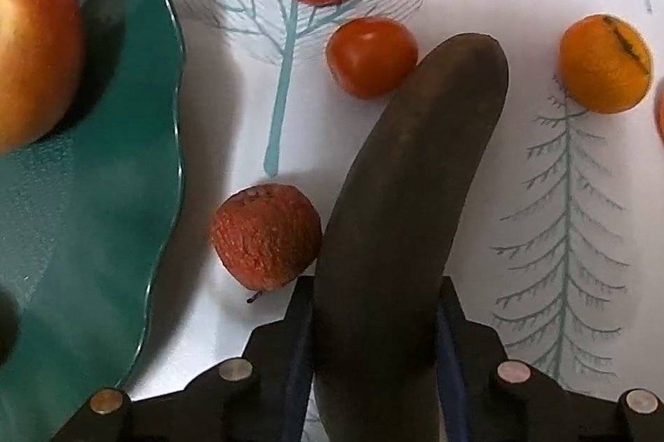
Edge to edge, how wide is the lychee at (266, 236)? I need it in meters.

About 0.030 m across.

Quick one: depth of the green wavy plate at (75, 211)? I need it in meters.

Around 0.120 m.

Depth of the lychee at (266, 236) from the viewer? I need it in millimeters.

108 mm.

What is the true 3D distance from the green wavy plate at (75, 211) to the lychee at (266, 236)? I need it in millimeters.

73 mm or so.

